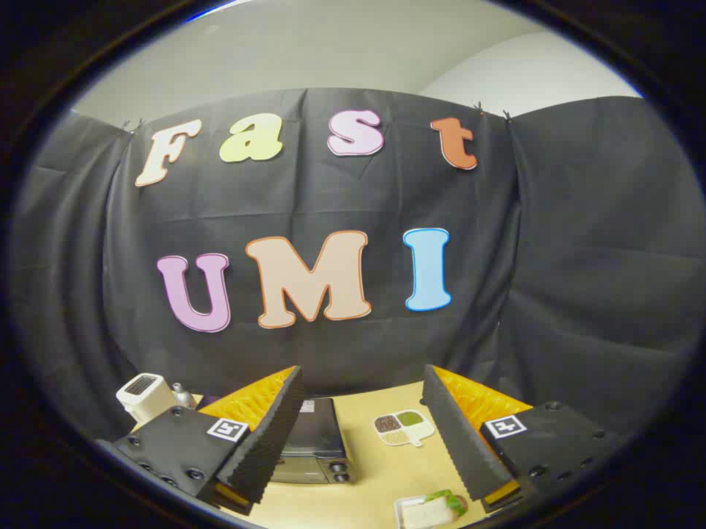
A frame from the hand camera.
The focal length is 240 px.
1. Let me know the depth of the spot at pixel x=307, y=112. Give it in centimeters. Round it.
69 cm, roughly.
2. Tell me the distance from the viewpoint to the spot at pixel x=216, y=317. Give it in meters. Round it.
0.68 m or so.
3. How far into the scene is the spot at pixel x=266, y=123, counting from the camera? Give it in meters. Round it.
0.67 m or so.
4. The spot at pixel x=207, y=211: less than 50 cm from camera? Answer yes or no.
No.
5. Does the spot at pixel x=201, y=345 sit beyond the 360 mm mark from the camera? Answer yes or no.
Yes.
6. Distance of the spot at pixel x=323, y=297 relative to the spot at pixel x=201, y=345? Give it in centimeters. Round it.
Around 49 cm.
